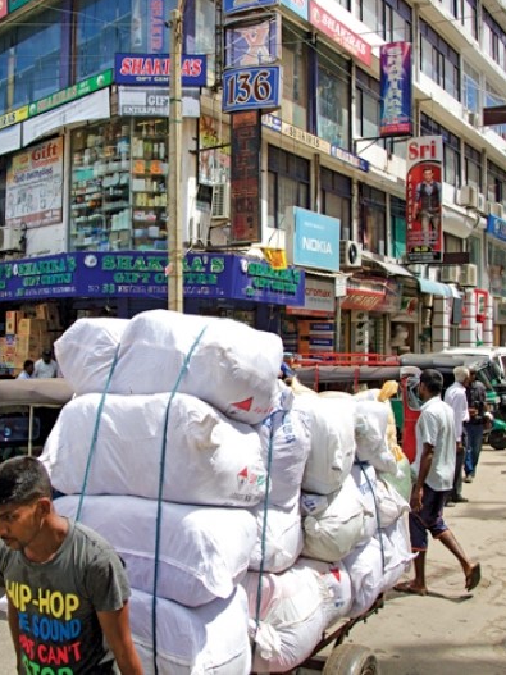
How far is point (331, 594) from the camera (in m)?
3.83
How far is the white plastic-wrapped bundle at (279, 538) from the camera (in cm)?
343.9
